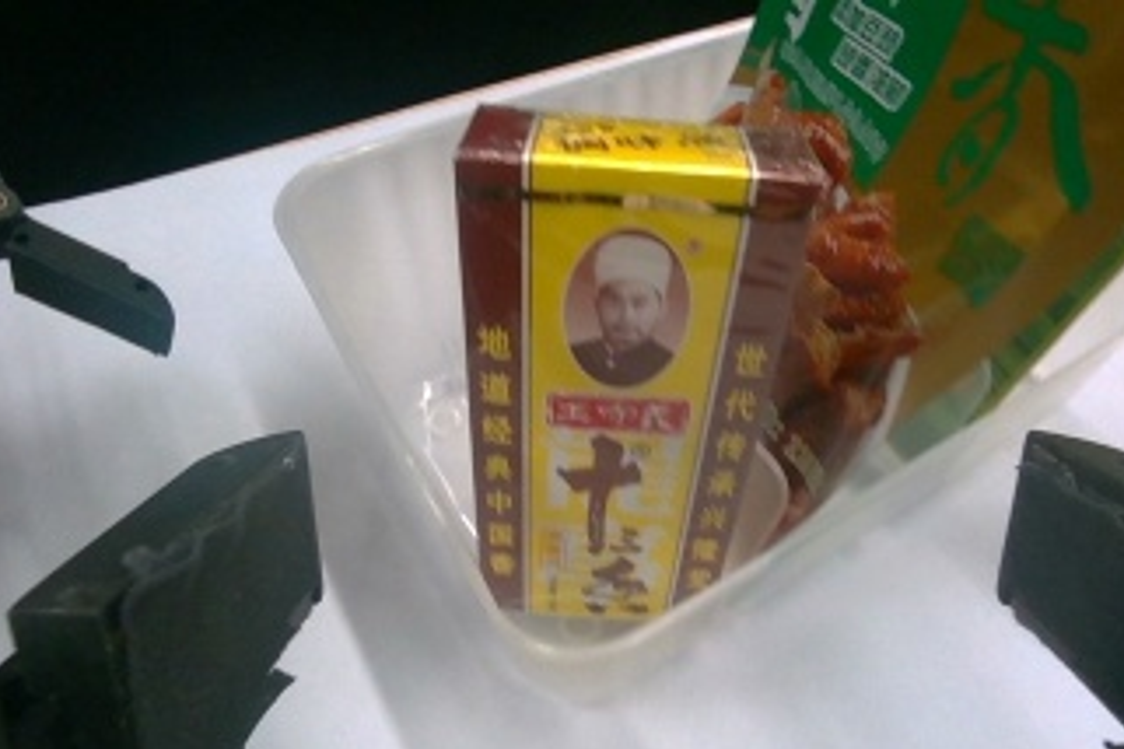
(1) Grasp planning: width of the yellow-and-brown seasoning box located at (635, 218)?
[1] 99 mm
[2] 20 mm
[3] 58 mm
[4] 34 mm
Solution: [3]
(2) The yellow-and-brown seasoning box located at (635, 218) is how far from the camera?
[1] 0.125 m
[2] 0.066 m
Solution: [1]
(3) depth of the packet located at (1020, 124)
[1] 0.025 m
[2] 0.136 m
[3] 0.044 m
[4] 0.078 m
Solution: [2]
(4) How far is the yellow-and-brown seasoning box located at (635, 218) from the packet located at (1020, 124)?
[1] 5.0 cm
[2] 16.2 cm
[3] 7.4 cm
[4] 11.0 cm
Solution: [3]
